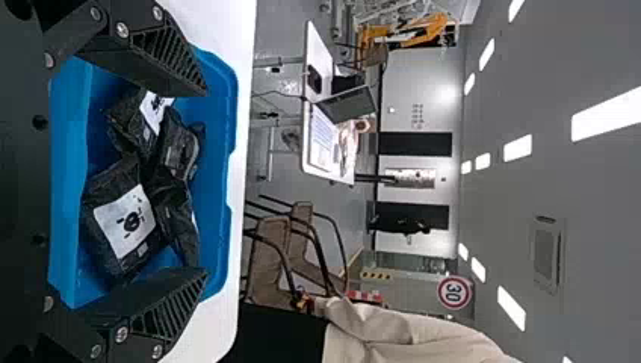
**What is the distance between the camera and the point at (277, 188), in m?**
2.844

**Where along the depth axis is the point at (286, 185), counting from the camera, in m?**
3.065

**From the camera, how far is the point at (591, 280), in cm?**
292.4

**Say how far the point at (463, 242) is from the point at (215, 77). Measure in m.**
7.903

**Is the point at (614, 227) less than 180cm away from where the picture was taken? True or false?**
False.

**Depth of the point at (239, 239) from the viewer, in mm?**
673

